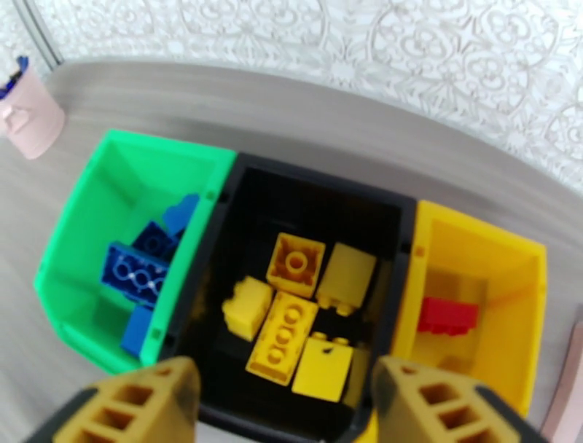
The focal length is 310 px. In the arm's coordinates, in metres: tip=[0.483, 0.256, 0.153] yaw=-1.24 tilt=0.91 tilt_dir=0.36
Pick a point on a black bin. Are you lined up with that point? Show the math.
Black bin: at (313, 189)
Where the gripper would land if lowered vertically: (299, 366)
Gap right in the image ~ 0.011 m
Gap up in the image ~ 0.106 m
Image right, in the arm's axes = (cos(yaw), sin(yaw)) = (cos(-1.24), sin(-1.24)) = (0.325, -0.946)
Image up, in the arm's axes = (-sin(yaw), cos(yaw)) = (0.946, 0.325)
Move = gap right * image right + gap up * image up = 0.011 * (0.325, -0.946) + 0.106 * (0.946, 0.325) = (0.104, 0.024) m
Goal = tip + move = (0.483, 0.256) + (0.104, 0.024) = (0.587, 0.280) m
Length of the move = sqrt(0.104**2 + 0.024**2) = 0.107 m
Lined up (within 0.02 m)? 0.107 >= 0.02, so no
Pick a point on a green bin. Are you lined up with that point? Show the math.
Green bin: at (94, 197)
Where the gripper would land if lowered vertically: (299, 366)
Gap right in the image ~ -0.160 m
Gap up in the image ~ 0.115 m
Image right, in the arm's axes = (cos(yaw), sin(yaw)) = (cos(-1.24), sin(-1.24)) = (0.325, -0.946)
Image up, in the arm's axes = (-sin(yaw), cos(yaw)) = (0.946, 0.325)
Move = gap right * image right + gap up * image up = -0.160 * (0.325, -0.946) + 0.115 * (0.946, 0.325) = (0.057, 0.189) m
Goal = tip + move = (0.483, 0.256) + (0.057, 0.189) = (0.540, 0.445) m
Length of the move = sqrt(0.057**2 + 0.189**2) = 0.197 m
Lined up (within 0.02 m)? 0.197 >= 0.02, so no
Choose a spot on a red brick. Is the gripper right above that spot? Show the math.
Red brick: at (447, 315)
Where the gripper would land if lowered vertically: (299, 366)
Gap right in the image ~ 0.109 m
Gap up in the image ~ 0.027 m
Image right, in the arm's axes = (cos(yaw), sin(yaw)) = (cos(-1.24), sin(-1.24)) = (0.325, -0.946)
Image up, in the arm's axes = (-sin(yaw), cos(yaw)) = (0.946, 0.325)
Move = gap right * image right + gap up * image up = 0.109 * (0.325, -0.946) + 0.027 * (0.946, 0.325) = (0.061, -0.094) m
Goal = tip + move = (0.483, 0.256) + (0.061, -0.094) = (0.544, 0.162) m
Length of the move = sqrt(0.061**2 + (-0.094)**2) = 0.112 m
Lined up (within 0.02 m)? 0.112 >= 0.02, so no
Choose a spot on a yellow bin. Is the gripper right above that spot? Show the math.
Yellow bin: at (480, 240)
Where the gripper would land if lowered vertically: (299, 366)
Gap right in the image ~ 0.126 m
Gap up in the image ~ 0.071 m
Image right, in the arm's axes = (cos(yaw), sin(yaw)) = (cos(-1.24), sin(-1.24)) = (0.325, -0.946)
Image up, in the arm's axes = (-sin(yaw), cos(yaw)) = (0.946, 0.325)
Move = gap right * image right + gap up * image up = 0.126 * (0.325, -0.946) + 0.071 * (0.946, 0.325) = (0.108, -0.096) m
Goal = tip + move = (0.483, 0.256) + (0.108, -0.096) = (0.591, 0.160) m
Length of the move = sqrt(0.108**2 + (-0.096)**2) = 0.144 m
Lined up (within 0.02 m)? 0.144 >= 0.02, so no
